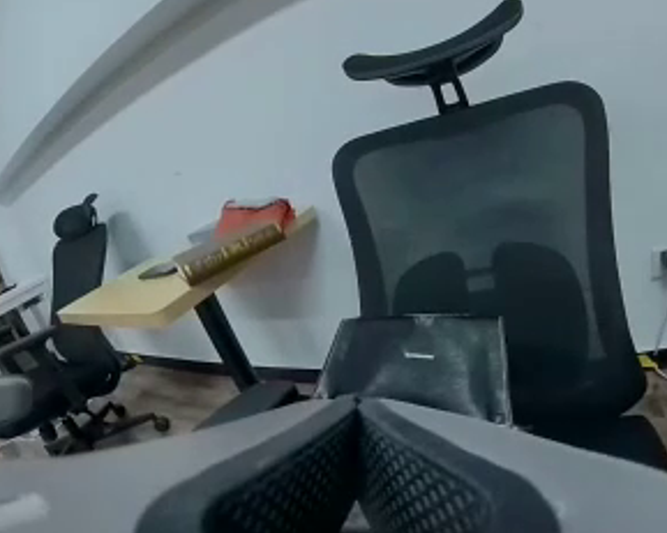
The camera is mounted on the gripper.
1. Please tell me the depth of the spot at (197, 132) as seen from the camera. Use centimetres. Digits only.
109.2
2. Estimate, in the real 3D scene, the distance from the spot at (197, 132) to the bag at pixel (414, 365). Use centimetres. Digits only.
104.8
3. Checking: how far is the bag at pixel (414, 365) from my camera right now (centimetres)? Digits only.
42.0
